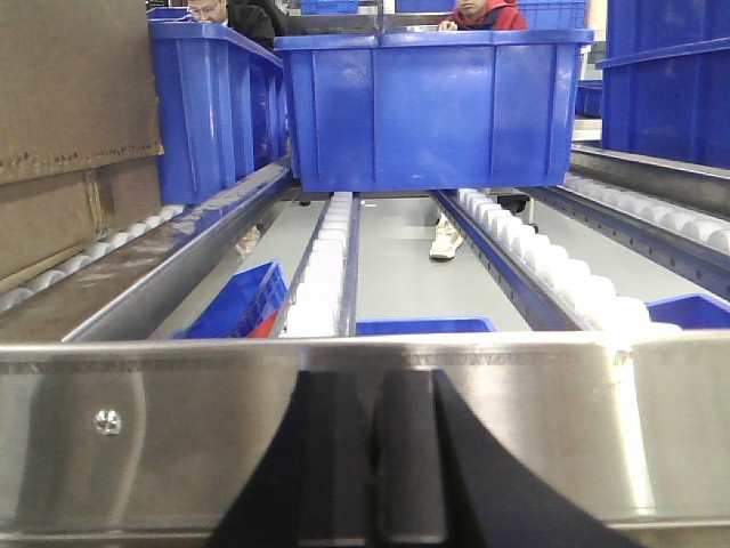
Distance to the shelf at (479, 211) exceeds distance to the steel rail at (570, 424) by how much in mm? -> 396
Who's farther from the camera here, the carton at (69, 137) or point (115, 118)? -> point (115, 118)
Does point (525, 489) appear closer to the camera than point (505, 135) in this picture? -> Yes
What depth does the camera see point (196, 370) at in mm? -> 180
